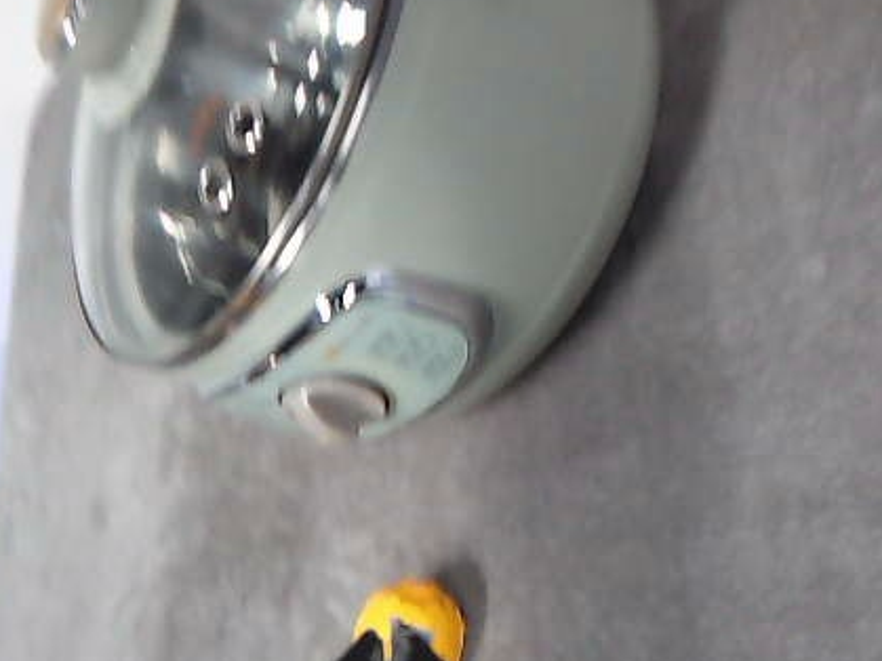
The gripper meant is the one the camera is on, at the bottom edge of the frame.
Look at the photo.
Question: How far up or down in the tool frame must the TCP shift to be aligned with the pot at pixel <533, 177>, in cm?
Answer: Go 4.9 cm up.

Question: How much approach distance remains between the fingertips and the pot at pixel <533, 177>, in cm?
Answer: I'd say 20.8 cm.

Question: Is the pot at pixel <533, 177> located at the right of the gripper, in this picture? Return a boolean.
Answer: True

